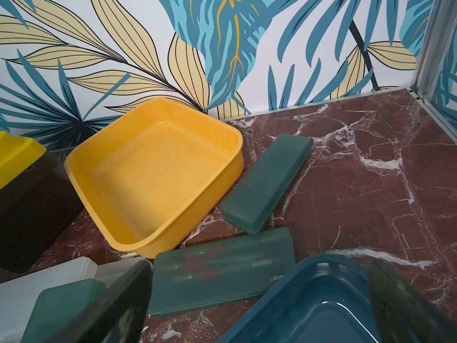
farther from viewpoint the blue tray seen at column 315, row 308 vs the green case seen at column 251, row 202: green case
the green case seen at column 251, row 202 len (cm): 19.4
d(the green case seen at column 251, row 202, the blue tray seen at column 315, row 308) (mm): 141
